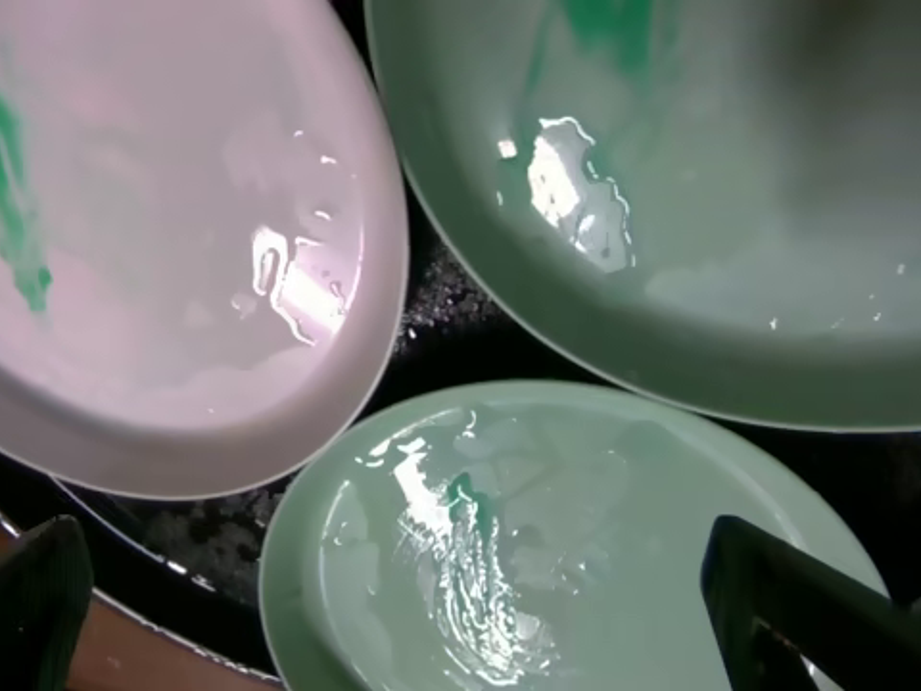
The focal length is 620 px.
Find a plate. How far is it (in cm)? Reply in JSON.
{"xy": [488, 540], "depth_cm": 20.3}
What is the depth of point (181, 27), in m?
0.149
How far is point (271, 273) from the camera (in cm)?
17.7
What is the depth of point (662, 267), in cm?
15.3
